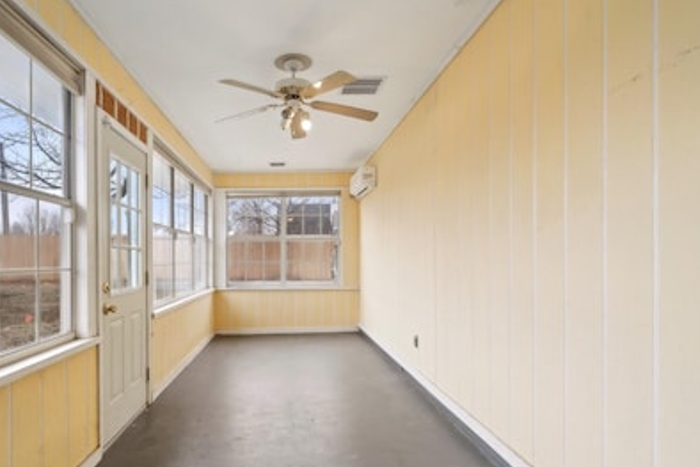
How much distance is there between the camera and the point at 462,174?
286 cm

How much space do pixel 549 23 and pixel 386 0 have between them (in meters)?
0.86

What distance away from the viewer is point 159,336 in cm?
324

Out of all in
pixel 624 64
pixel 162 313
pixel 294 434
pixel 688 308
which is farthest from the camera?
pixel 162 313

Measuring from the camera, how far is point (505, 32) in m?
2.38

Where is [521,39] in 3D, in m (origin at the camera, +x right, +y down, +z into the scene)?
(0.84, -0.98, 2.24)

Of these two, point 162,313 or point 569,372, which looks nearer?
point 569,372

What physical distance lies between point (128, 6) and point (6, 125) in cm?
103

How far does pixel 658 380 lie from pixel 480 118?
1721 millimetres

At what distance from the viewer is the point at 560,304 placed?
192 cm

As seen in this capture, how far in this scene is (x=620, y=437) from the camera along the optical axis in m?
1.57

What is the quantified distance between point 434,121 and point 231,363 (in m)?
3.33

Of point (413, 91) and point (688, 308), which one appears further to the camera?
point (413, 91)

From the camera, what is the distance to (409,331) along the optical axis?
3.97 meters

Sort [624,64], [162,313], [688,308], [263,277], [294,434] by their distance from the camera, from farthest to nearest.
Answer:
[263,277] → [162,313] → [294,434] → [624,64] → [688,308]

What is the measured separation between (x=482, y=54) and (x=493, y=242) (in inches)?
45.9

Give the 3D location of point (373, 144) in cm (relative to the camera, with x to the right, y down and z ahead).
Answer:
(22, -109, 508)

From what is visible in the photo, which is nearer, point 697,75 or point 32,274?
point 697,75

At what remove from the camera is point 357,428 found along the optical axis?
2740 millimetres

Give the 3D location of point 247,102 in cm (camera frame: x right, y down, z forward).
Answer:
(-98, -118, 352)

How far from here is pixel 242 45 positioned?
8.67 feet

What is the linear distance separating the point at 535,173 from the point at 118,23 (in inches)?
101

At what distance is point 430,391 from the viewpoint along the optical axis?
335 centimetres
